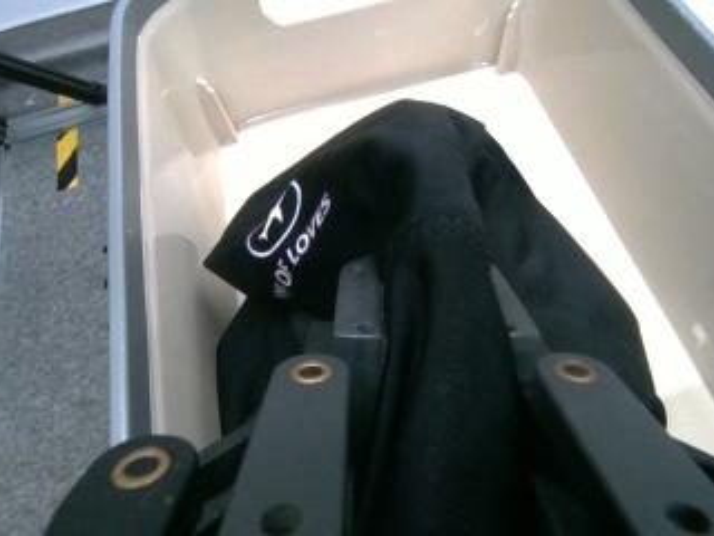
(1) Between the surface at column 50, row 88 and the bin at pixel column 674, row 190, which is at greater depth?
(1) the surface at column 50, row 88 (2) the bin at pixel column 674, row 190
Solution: 1
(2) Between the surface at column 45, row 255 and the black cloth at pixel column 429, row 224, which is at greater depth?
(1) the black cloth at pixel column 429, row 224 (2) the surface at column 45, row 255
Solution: 2
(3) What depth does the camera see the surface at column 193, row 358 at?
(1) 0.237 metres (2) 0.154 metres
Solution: 2
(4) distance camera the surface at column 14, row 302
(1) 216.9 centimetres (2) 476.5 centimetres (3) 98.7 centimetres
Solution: 3
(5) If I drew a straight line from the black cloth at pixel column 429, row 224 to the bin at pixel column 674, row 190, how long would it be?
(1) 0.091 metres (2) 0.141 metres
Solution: 2
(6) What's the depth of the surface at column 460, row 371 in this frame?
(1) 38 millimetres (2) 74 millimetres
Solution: 2
